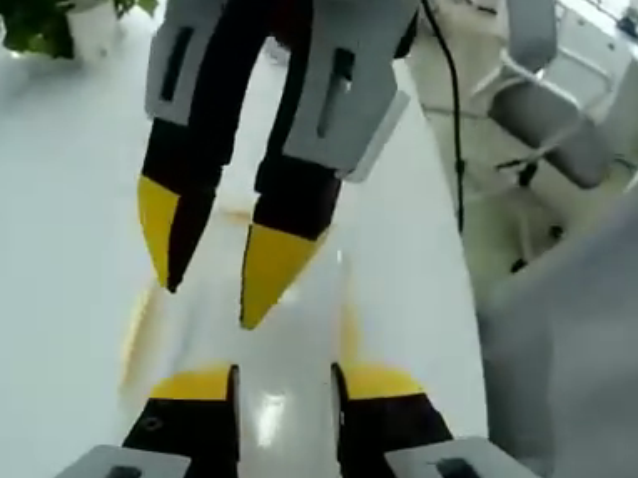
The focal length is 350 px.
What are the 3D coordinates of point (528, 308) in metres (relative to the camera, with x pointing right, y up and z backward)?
(0.161, -0.057, -0.236)

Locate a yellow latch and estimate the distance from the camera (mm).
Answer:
(139,330), 226 mm

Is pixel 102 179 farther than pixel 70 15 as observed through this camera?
No

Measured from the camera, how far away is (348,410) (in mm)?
83

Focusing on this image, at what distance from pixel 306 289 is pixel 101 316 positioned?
0.160 metres

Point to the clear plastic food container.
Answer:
(254,423)

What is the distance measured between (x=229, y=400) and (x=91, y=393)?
18.6 centimetres

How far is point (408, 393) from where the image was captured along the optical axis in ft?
0.291

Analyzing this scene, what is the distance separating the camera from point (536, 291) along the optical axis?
9.08 inches

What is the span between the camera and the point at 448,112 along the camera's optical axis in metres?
1.784

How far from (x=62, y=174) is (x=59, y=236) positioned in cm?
8.9

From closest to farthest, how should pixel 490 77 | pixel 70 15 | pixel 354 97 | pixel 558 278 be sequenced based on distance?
1. pixel 354 97
2. pixel 558 278
3. pixel 70 15
4. pixel 490 77

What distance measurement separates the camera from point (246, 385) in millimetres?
218

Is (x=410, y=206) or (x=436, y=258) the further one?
(x=410, y=206)

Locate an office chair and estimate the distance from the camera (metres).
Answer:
(545,114), 0.942 metres

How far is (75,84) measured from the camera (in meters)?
0.415

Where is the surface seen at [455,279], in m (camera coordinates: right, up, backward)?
(0.115, -0.036, -0.284)

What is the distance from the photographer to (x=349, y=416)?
0.264 feet

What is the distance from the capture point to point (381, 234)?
30.5 centimetres

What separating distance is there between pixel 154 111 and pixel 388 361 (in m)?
0.213
